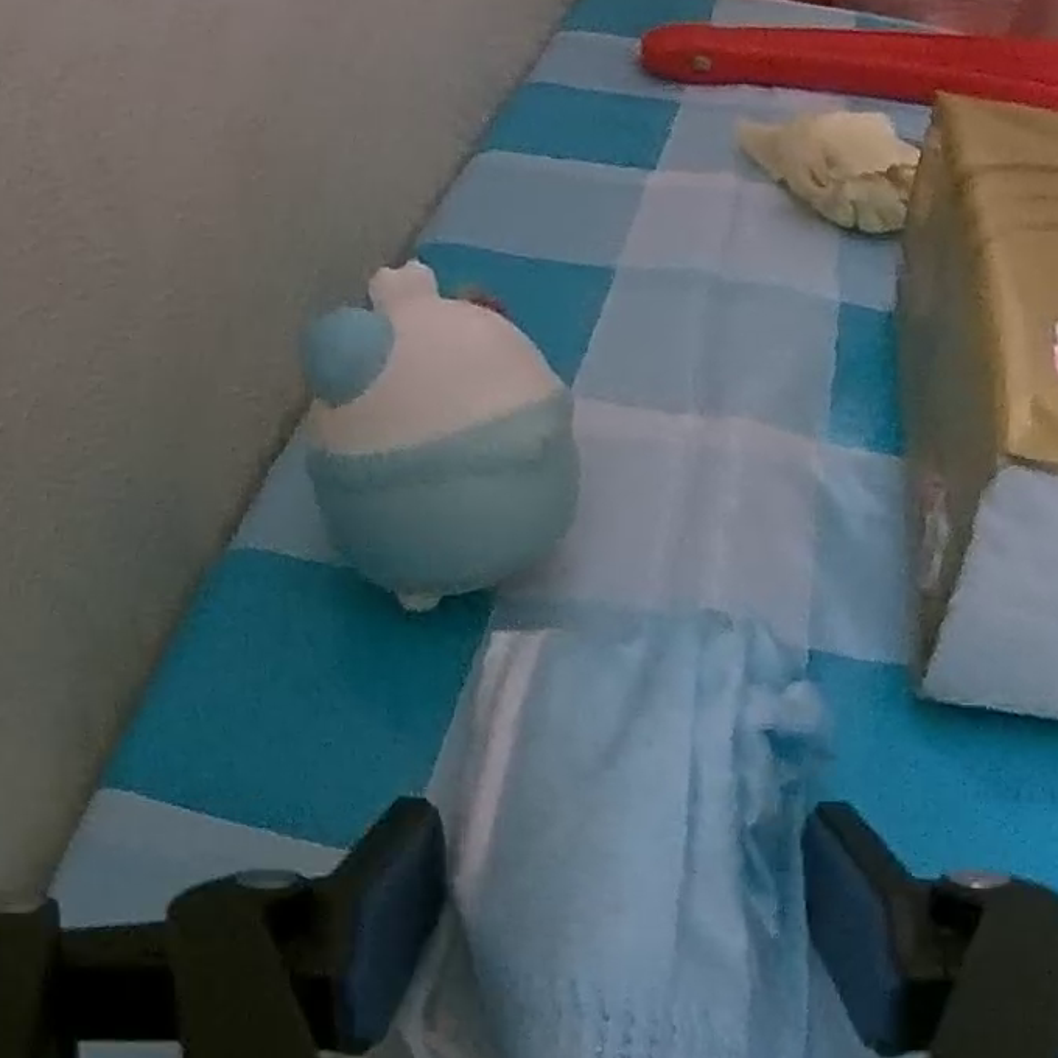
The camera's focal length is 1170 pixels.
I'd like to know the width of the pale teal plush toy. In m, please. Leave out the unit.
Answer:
0.043
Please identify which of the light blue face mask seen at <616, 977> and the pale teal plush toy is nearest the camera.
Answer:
light blue face mask
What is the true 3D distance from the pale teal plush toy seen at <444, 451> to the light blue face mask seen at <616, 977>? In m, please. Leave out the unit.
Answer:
0.090
